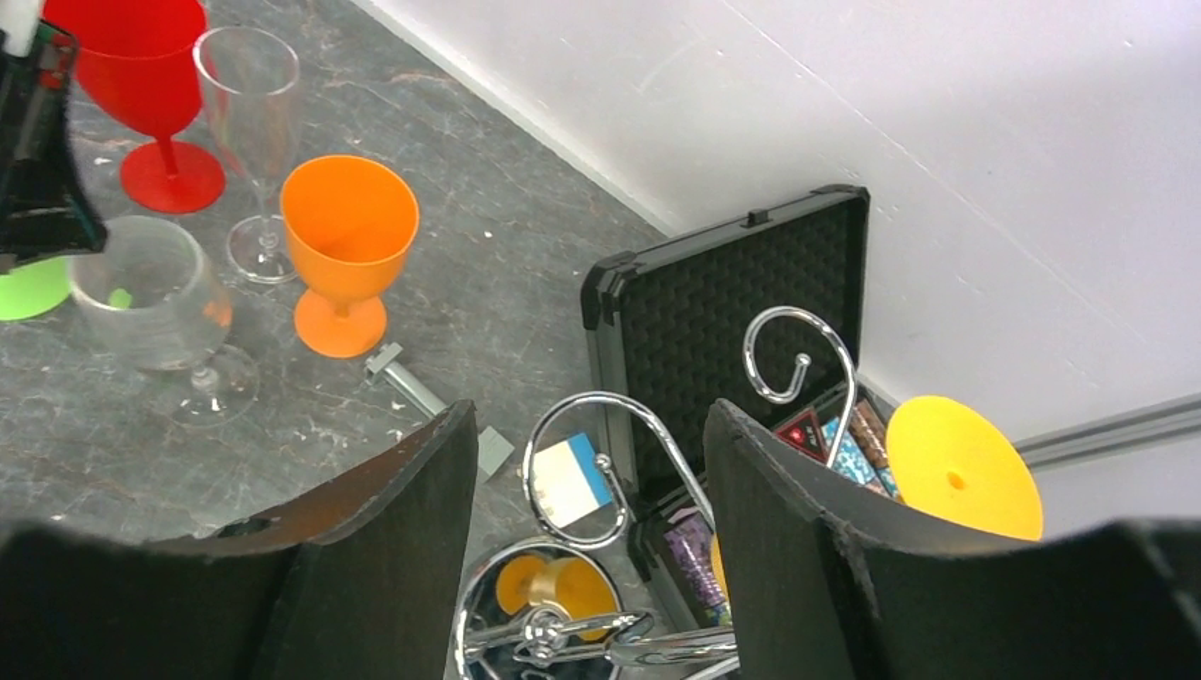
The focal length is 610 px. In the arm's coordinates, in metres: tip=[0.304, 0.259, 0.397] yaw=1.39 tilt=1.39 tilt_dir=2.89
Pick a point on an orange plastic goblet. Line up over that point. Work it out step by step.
Orange plastic goblet: at (347, 201)
Spot straight below the gripper: (400, 582)
Offset right in the picture: about -0.088 m
Offset up in the picture: about 0.235 m
Picture right, in the arm's axes = (cos(yaw), sin(yaw)) = (cos(1.39), sin(1.39)) = (0.180, 0.984)
Picture up, in the arm's axes = (-sin(yaw), cos(yaw)) = (-0.984, 0.180)
Move = offset right * picture right + offset up * picture up = -0.088 * (0.180, 0.984) + 0.235 * (-0.984, 0.180) = (-0.247, -0.044) m
Target = tip + move = (0.304, 0.259) + (-0.247, -0.044) = (0.057, 0.215) m
Distance to move = sqrt((-0.247)^2 + (-0.044)^2) = 0.251 m
Already lined up (within 0.02 m)? 0.251 >= 0.02, so no
